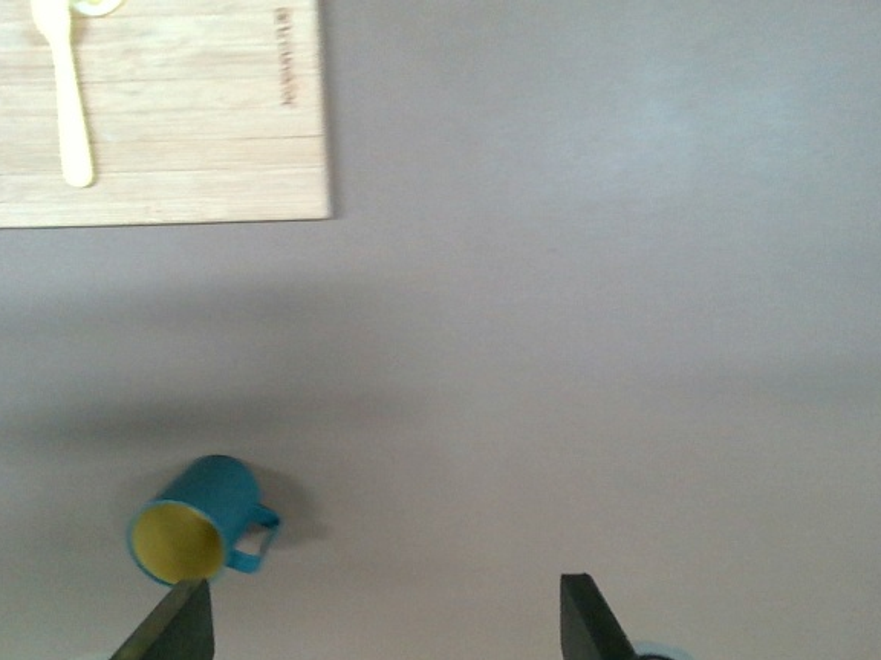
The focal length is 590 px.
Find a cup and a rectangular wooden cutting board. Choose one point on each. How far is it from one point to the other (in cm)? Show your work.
Cup: at (185, 533), depth ≈ 50.7 cm
Rectangular wooden cutting board: at (202, 90), depth ≈ 44.9 cm
Gap across the image ≈ 35.7 cm
Depth gap = 50.7 - 44.9 = 5.8 cm
Distance = √(gap across the image² + depth gap²) = √(35.7² + 5.8²) = 36.2 cm
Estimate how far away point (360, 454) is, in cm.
55.0
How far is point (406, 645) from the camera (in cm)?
60.5
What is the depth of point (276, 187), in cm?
46.8
